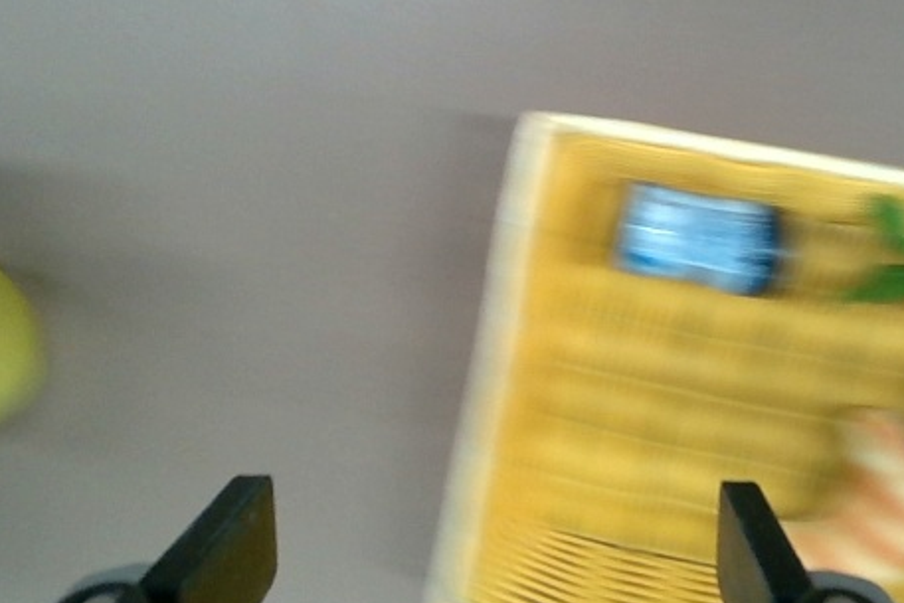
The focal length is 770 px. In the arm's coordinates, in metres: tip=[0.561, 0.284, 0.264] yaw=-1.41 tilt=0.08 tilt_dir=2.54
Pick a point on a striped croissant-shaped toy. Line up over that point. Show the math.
Striped croissant-shaped toy: at (881, 524)
Where the gripper would land: (554, 260)
Offset right in the image: about 0.174 m
Offset up in the image: about -0.146 m
Image right, in the arm's axes = (cos(yaw), sin(yaw)) = (cos(-1.41), sin(-1.41)) = (0.160, -0.987)
Image up, in the arm's axes = (-sin(yaw), cos(yaw)) = (0.987, 0.160)
Move = offset right * image right + offset up * image up = 0.174 * (0.160, -0.987) + (-0.146) * (0.987, 0.160) = (-0.116, -0.195) m
New position = tip + move = (0.561, 0.284) + (-0.116, -0.195) = (0.445, 0.089) m
Length of the move = sqrt((-0.116)^2 + (-0.195)^2) = 0.227 m
Lined up before moving (within 0.02 m)? 0.227 >= 0.02, so no
